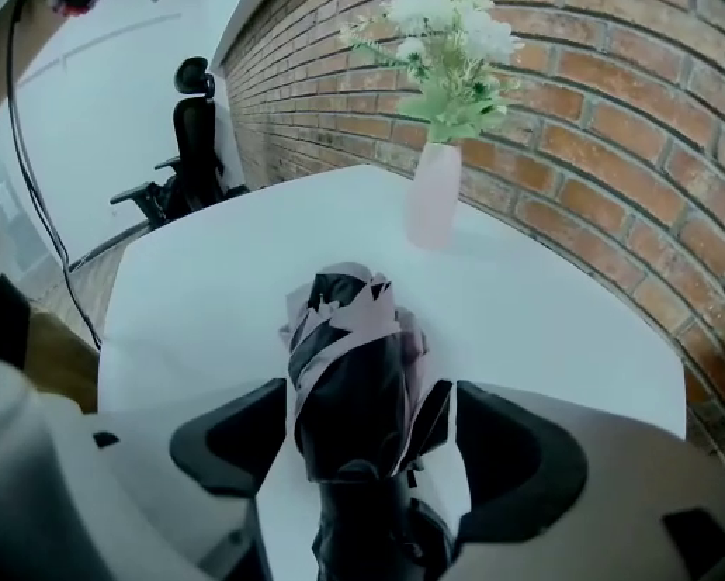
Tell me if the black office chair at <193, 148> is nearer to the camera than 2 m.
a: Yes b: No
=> a: Yes
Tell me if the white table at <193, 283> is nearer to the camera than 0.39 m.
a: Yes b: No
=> a: Yes
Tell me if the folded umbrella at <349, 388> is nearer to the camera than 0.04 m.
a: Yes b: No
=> b: No
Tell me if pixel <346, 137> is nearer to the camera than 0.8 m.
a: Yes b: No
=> a: Yes
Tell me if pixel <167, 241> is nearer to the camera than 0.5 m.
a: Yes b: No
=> a: Yes
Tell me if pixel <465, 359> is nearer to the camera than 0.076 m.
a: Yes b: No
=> b: No
